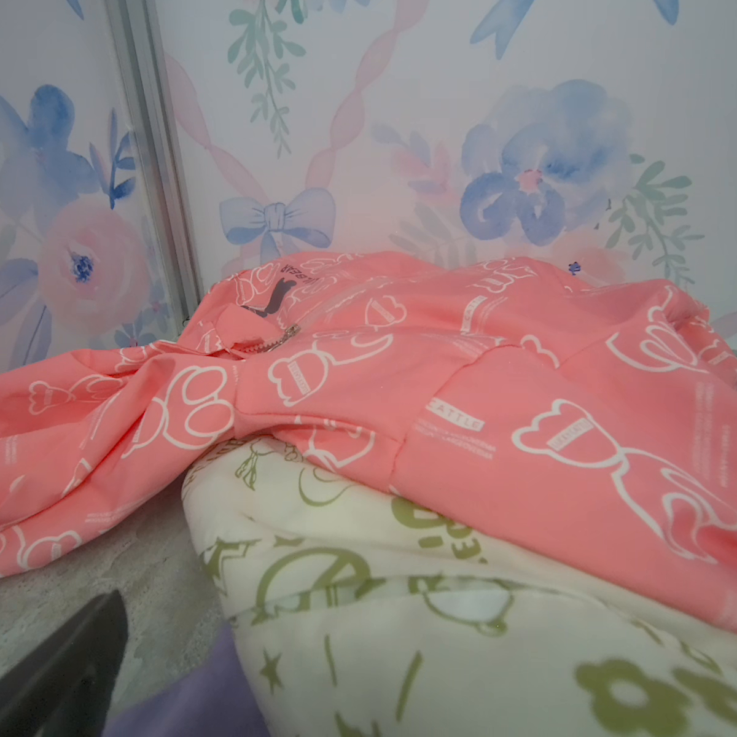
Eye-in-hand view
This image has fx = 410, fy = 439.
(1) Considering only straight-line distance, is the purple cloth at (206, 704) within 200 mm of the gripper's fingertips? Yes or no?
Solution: Yes
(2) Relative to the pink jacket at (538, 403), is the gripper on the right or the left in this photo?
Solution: Left
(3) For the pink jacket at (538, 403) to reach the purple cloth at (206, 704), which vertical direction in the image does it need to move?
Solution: Down
